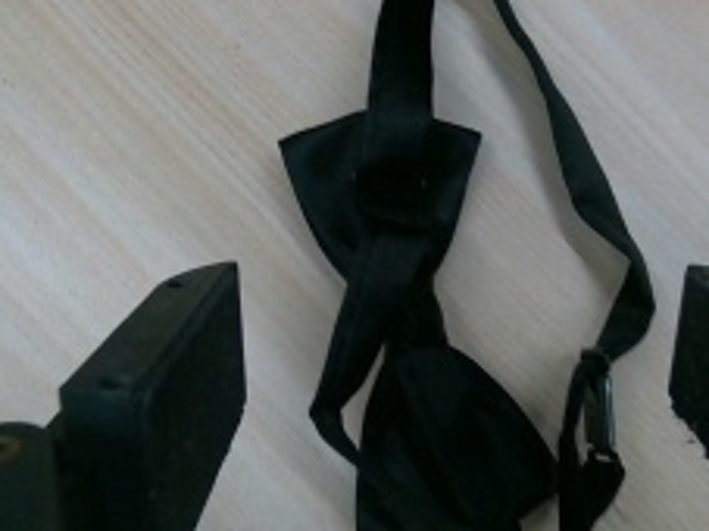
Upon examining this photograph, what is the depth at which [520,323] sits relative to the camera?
0.163 meters

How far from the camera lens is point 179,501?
0.254 feet

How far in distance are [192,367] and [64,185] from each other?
112 millimetres

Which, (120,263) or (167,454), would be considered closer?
(167,454)

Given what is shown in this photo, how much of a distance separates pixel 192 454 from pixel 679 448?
0.125 m

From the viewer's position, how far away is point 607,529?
15.6 centimetres

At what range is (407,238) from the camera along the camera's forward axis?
14.6cm

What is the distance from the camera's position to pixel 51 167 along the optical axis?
0.577 feet

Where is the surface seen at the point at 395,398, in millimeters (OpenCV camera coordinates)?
(9, 29, 149)

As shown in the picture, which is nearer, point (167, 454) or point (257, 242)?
point (167, 454)

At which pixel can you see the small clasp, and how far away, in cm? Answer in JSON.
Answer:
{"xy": [594, 407], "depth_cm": 14.7}

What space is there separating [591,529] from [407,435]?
0.144 ft

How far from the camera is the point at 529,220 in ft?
0.545

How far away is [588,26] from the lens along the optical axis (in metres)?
0.171

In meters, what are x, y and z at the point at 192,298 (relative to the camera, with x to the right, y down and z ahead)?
(-0.021, 0.004, 0.088)

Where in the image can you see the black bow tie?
[416,345]

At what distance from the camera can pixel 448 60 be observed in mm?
173

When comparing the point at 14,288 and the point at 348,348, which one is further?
the point at 14,288

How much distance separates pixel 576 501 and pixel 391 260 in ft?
0.214
